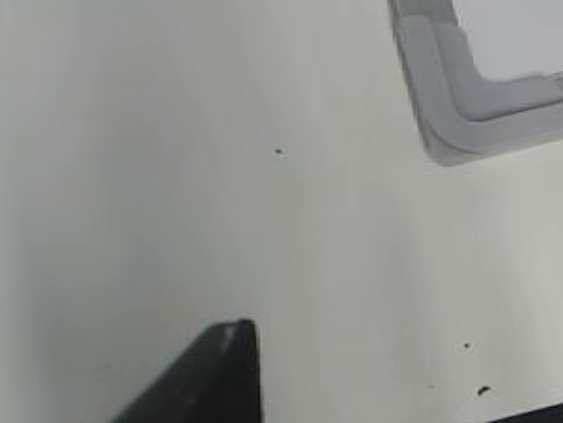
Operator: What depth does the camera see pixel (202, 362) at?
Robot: 106mm
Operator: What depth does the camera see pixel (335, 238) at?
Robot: 298mm
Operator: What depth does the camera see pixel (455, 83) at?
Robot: 288mm
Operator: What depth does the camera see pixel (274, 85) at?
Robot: 306mm
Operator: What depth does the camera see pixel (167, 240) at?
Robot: 306mm
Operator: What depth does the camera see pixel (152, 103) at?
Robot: 311mm
